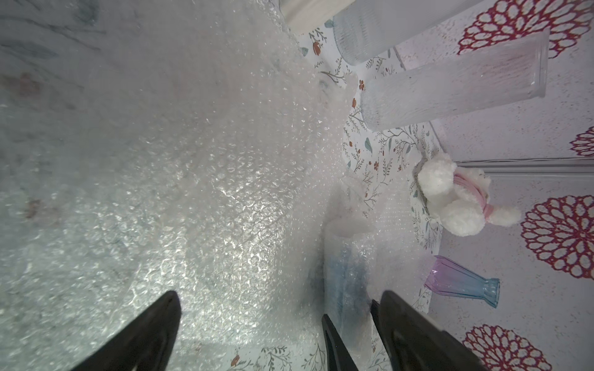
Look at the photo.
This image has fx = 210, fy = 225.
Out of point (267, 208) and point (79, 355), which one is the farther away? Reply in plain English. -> Point (267, 208) is further.
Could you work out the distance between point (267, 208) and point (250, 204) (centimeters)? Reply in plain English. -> It's about 2 centimeters.
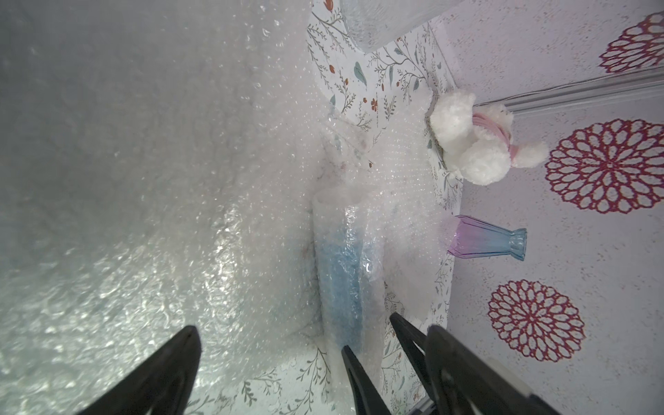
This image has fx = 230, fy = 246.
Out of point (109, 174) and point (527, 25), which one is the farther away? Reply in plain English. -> Point (527, 25) is further.
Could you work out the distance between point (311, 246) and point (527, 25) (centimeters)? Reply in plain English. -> It's about 62 centimeters.
